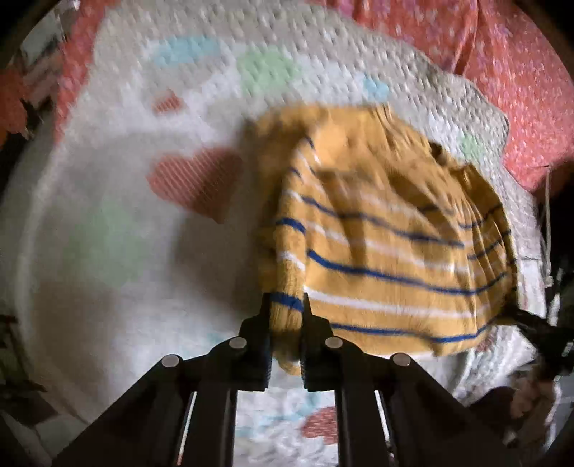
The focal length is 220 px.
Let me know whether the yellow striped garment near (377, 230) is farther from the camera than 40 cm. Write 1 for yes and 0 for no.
0
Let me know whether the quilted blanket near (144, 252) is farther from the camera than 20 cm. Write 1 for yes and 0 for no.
0
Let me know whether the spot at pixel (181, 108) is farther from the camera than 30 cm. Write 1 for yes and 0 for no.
0
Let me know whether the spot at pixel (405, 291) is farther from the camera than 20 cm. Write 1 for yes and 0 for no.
0
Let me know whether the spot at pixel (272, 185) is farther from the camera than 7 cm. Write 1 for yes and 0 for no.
1
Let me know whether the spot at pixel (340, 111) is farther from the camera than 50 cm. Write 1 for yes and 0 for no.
0
